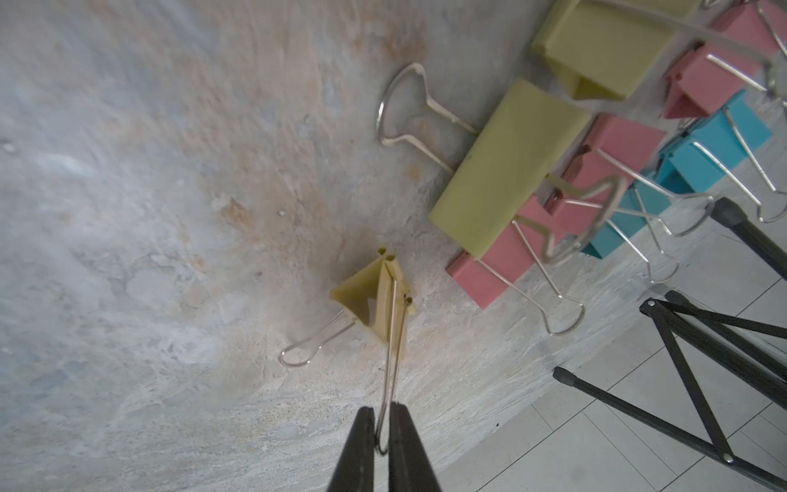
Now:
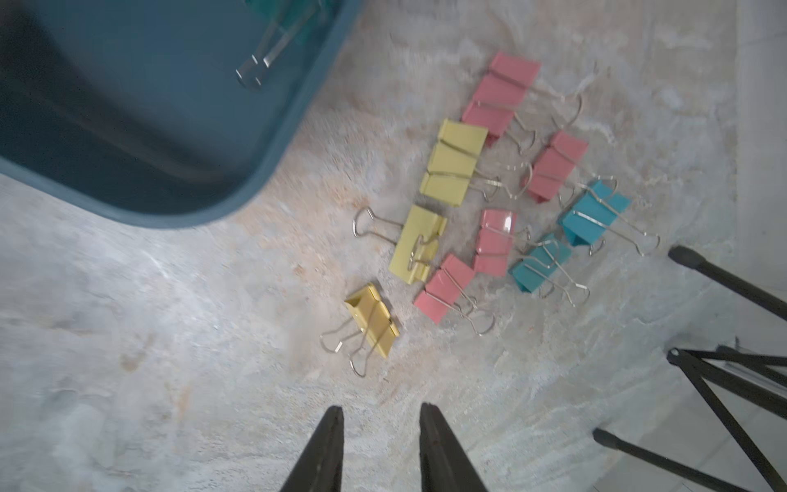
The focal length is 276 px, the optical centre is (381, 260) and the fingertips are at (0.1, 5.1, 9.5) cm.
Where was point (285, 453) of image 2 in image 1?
[226, 474]
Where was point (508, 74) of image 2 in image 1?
out of view
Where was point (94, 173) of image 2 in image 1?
out of view
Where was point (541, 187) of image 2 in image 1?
[705, 87]
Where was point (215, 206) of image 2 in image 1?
out of view
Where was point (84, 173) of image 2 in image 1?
out of view
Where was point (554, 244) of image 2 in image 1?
[652, 187]
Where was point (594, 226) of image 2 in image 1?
[713, 168]
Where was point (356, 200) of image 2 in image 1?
[398, 35]
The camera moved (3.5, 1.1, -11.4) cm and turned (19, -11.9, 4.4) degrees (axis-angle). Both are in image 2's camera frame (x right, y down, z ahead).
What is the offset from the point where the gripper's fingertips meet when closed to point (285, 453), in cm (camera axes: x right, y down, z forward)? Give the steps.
Match in image 1: (226, 474)
Lens distortion: small
Without the rotation = (226, 474) rotated by (-19, 11.9, -4.4) degrees = (274, 655)
Disparity in y = 655 - 453 = 202 px
Pixels from centre = 655 - 260 = 395 px
Depth = (focal length · move down - pixels from centre · move ahead) / disparity = (276 · 1.1 - 395 · (-11.4)) / 202 = (303.6 - (-4503)) / 202 = 4806.6 / 202 = 23.8 cm
Right of the camera ≈ -8.3 cm
Down from the camera ≈ 15.5 cm
From the fingertips = (right, down, depth) - fingertips = (-8.3, 15.5, 23.8) - (0.1, 5.1, 9.5) = (-8.4, 10.4, 14.3) cm
If I closed now, would that point be between the fingertips? no
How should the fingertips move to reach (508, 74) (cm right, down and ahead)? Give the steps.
Match in image 1: out of view, so can't triangulate
Depth ≈ 18.9 cm
Right of the camera ≈ 8.7 cm
Down from the camera ≈ -11.9 cm
From the fingertips = (right, down, depth) - fingertips = (8.7, -11.9, 18.9) - (0.1, 5.1, 9.5) = (8.6, -17.0, 9.4) cm
If I closed now, would that point be between the fingertips? no
